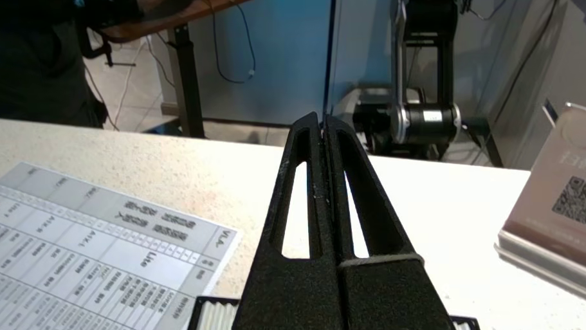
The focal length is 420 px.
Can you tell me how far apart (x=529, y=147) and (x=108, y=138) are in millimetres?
1367

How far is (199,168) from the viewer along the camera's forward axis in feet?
1.597

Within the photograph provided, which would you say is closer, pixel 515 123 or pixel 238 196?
pixel 238 196

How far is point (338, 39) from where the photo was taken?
1681mm

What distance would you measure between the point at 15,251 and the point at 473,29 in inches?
64.08

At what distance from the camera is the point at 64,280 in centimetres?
37.2

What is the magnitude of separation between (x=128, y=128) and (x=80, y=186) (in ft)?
5.017

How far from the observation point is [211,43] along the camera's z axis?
1.697 meters

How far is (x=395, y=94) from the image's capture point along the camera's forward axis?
1270 mm

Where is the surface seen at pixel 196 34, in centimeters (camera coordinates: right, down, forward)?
(-38.7, -52.5, 166.4)

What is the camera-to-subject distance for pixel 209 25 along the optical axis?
1641 mm

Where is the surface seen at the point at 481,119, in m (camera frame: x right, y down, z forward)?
(0.814, -0.194, 1.813)

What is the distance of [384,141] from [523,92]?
1.757ft

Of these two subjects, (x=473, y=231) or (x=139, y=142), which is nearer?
(x=473, y=231)

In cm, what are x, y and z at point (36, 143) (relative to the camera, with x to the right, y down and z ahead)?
(-31.9, -2.7, 51.4)

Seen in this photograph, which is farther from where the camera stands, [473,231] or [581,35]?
[581,35]

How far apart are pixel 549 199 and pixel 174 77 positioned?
3.867 ft

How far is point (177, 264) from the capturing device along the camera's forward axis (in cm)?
38.9

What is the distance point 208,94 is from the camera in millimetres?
1878

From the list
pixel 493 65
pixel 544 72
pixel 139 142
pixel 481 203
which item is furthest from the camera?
pixel 493 65

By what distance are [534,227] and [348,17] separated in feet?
4.488

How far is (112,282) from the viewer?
14.68 inches

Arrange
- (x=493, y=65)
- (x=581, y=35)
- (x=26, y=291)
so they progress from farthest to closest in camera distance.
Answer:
(x=493, y=65) > (x=581, y=35) > (x=26, y=291)
